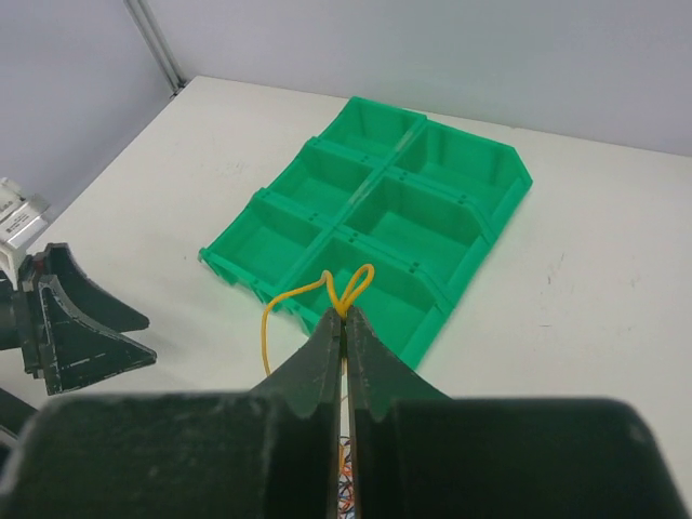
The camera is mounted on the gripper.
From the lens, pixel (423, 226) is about 24.5in away.
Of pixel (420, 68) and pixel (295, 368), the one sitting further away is pixel (420, 68).
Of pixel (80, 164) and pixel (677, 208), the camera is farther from pixel (80, 164).
